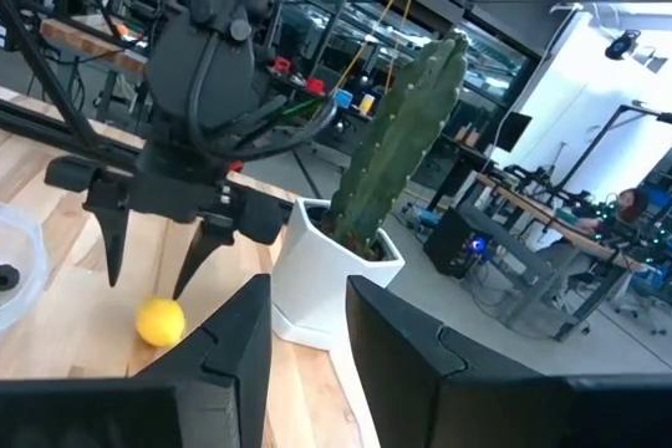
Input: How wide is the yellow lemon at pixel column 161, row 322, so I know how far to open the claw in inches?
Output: 1.7 inches
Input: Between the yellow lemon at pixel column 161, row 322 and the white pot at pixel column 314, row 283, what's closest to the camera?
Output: the yellow lemon
